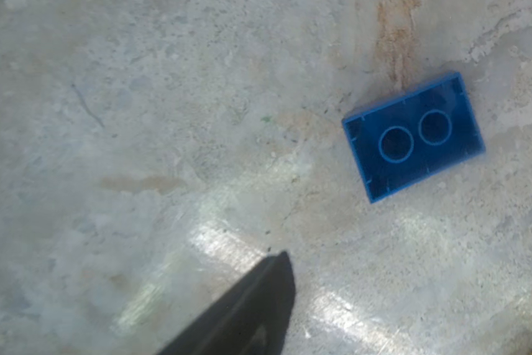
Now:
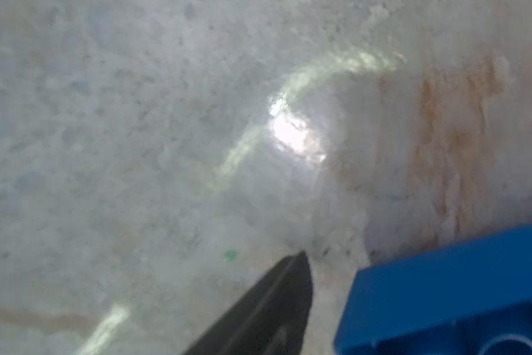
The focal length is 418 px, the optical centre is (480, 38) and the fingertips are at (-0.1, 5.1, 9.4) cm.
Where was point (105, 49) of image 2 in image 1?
out of view
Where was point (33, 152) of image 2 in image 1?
[145, 61]
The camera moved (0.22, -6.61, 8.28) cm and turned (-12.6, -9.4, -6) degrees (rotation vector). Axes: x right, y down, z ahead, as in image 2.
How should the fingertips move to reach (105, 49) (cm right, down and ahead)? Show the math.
Match in image 1: out of view, so can't triangulate
Depth by eye ~ 9.2 cm
Right of the camera = (x - centre x) * depth / focal length = (105 - 480) * 9.2 / 418 = -8.3 cm
Down from the camera = (y - centre y) * depth / focal length = (49 - 38) * 9.2 / 418 = 0.2 cm
From the fingertips = (right, down, depth) - fingertips = (-8.3, 0.2, 9.2) - (-0.1, 5.1, 9.4) = (-8.2, -4.9, -0.2) cm
Is that point where the fingertips would close? no
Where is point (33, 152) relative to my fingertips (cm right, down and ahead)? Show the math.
Match in image 1: (145, 61)
Lens distortion: small
Corrected for the turn = (145, 61) rotated by (12.6, 9.4, 6) degrees = (244, -58)
Shift in x = 244 - 33 = 211 px
Pixels from centre = 244 - 480 = -236 px
Depth = (focal length * move right - pixels from centre * move ahead) / shift = (418 * 0.22 - (-236) * 8.28) / 211 = (91.96 - (-1954.08)) / 211 = 2046.04 / 211 = 9.7 cm
Right of the camera ~ -10.4 cm
Down from the camera ~ 2.4 cm
From the fingertips = (right, down, depth) - fingertips = (-10.4, 2.4, 9.7) - (-0.1, 5.1, 9.4) = (-10.3, -2.7, 0.3) cm
Is that point where the fingertips would close? no
